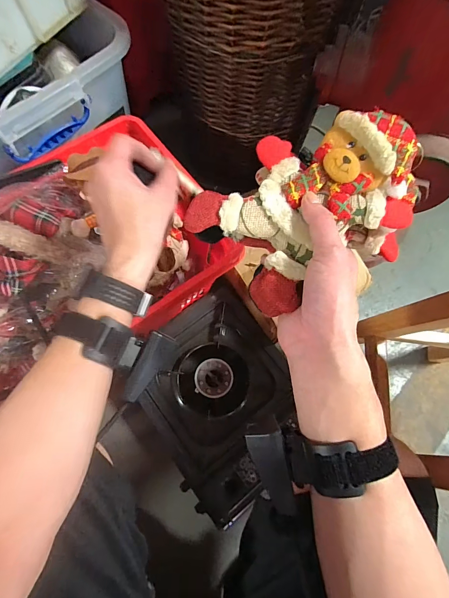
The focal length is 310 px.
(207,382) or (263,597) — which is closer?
(263,597)

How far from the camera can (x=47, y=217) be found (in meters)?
0.446

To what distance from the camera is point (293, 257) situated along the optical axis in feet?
0.857

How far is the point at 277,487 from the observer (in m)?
0.247

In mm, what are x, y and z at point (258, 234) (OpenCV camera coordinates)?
(29, -56, 269)

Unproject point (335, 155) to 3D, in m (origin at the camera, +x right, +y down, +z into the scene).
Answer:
(0.089, -0.115, 0.251)

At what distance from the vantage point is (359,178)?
0.254 m

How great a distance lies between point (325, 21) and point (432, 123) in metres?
0.210

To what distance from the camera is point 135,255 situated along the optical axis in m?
0.271

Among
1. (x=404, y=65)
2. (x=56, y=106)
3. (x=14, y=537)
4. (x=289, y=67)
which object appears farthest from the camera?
(x=289, y=67)

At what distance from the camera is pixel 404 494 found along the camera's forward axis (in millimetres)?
220

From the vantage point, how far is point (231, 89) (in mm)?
538

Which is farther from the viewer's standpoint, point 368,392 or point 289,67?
point 289,67

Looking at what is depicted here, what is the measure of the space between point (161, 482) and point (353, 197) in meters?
0.580

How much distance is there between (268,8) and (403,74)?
20.0cm

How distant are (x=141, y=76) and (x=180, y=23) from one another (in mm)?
329

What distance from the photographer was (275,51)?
475 millimetres

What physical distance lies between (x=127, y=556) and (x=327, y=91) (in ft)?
2.095

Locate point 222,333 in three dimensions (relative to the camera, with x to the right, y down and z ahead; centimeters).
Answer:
(-0.4, 6.5, 59.6)

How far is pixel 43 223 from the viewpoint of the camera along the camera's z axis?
0.437 m

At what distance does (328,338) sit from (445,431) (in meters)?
0.592

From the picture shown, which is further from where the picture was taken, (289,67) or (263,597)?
(289,67)

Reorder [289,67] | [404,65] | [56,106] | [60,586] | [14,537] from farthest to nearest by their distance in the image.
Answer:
[289,67] → [56,106] → [404,65] → [60,586] → [14,537]
